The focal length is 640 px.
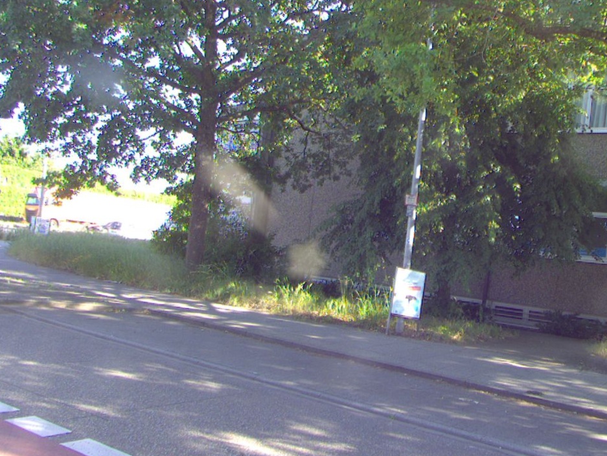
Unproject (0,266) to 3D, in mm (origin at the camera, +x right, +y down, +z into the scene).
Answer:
(-7944, 1009, 18030)

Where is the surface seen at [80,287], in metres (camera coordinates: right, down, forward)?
(-4.86, 1.29, 14.71)

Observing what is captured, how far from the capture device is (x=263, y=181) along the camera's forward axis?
23.4 m

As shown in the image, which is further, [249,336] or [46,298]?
[46,298]

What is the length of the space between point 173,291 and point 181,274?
123 centimetres

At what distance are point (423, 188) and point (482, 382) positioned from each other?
582cm

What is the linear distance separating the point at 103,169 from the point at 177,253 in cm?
328

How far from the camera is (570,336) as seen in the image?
54.3ft

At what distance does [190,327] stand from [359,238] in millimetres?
5041

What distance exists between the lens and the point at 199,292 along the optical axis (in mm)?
15466

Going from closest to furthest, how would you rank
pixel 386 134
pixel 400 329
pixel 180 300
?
pixel 400 329
pixel 386 134
pixel 180 300

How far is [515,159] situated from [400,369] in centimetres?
937

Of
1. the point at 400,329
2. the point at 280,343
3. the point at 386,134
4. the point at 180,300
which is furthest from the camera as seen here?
the point at 180,300

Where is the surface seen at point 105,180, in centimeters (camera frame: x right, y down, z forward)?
(-597, -136, 2066)

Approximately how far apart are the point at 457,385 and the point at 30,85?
1173cm

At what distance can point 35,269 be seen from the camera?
1790 centimetres

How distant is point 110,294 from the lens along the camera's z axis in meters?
14.0

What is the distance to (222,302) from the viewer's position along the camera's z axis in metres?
14.4

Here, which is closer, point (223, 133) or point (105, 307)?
point (105, 307)

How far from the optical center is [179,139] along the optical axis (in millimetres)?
20906

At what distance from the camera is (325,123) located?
20074mm

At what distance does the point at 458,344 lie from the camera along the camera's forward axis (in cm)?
1178
